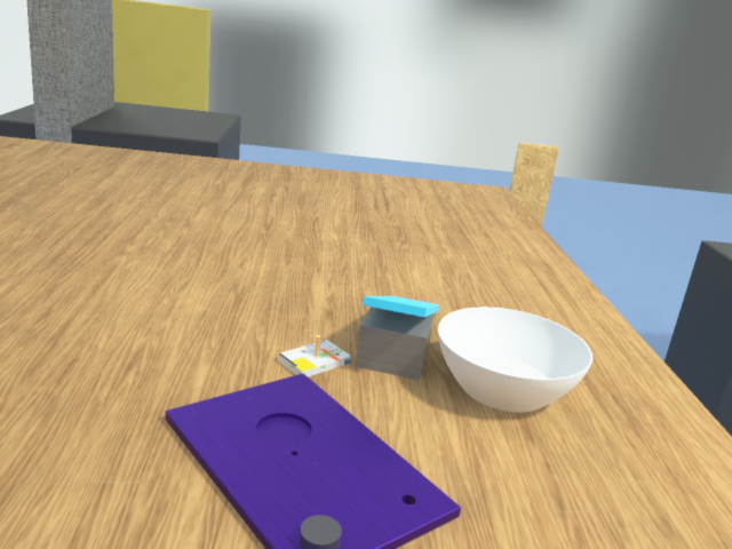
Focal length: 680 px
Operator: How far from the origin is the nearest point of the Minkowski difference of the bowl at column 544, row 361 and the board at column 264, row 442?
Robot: around 107mm
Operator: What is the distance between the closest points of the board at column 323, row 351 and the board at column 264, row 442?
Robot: around 4mm
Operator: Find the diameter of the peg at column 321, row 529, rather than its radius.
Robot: around 27mm
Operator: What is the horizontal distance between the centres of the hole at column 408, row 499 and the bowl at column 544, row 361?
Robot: around 220mm
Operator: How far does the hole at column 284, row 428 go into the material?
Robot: around 4mm
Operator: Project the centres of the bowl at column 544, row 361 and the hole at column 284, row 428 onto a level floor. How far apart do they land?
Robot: around 239mm
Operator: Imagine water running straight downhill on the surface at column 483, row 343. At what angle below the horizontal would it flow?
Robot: around 55 deg
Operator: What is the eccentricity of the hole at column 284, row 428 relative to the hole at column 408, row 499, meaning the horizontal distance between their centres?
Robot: around 124mm
